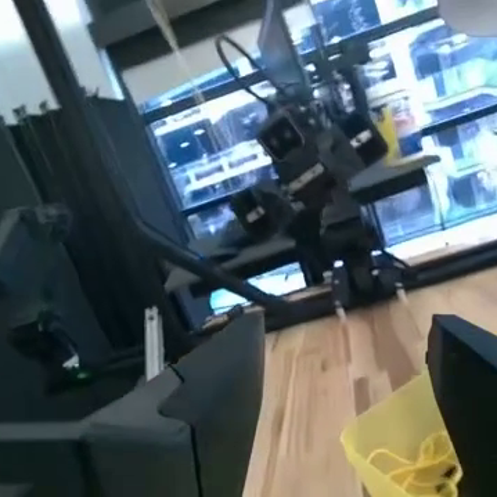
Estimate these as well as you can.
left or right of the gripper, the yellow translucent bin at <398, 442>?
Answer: right
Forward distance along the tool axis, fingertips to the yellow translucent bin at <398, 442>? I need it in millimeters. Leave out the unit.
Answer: 220
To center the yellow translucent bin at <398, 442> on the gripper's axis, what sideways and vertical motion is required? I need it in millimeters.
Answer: 69 right; 248 down
